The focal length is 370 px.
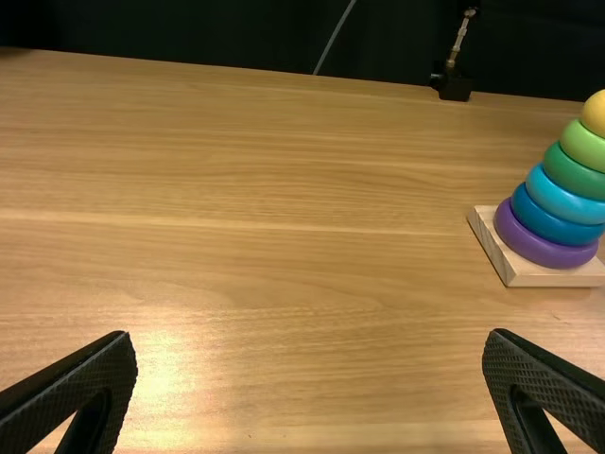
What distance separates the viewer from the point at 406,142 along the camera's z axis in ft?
1.478

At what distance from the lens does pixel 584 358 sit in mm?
249

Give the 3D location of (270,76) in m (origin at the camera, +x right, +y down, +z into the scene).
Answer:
(-0.053, -0.224, 0.556)

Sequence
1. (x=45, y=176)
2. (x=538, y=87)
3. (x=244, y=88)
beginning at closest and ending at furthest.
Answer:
(x=45, y=176)
(x=244, y=88)
(x=538, y=87)

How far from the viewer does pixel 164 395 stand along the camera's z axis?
20.1 centimetres

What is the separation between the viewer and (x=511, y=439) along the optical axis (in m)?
0.072

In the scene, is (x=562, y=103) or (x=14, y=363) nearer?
(x=14, y=363)

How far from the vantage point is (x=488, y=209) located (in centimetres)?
33.4

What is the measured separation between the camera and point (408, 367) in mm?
230

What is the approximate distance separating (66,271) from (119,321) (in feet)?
0.197

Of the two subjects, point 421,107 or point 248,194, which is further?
point 421,107

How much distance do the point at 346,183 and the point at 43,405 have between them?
0.330 metres

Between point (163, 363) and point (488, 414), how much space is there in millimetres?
191

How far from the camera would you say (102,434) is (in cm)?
6.8

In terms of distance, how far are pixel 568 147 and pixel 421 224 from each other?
0.126 meters

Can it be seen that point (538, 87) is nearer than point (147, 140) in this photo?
No

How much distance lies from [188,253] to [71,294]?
80 mm

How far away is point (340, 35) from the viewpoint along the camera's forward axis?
621 mm

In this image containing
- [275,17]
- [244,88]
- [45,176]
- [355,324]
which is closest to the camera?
[355,324]

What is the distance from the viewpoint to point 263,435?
0.192m

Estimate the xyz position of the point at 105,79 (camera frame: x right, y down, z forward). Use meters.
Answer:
(-0.264, -0.191, 0.482)

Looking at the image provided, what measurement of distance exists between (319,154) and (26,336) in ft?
0.975

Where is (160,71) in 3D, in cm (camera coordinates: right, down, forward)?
(-20.8, -21.9, 52.4)
